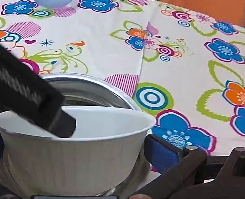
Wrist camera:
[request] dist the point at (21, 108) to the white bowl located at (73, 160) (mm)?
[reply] 35 millimeters.
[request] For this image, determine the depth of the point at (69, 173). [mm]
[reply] 105 millimeters.
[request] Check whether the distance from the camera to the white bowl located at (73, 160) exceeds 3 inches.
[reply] Yes.
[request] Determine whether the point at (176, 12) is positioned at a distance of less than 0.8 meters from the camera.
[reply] Yes.
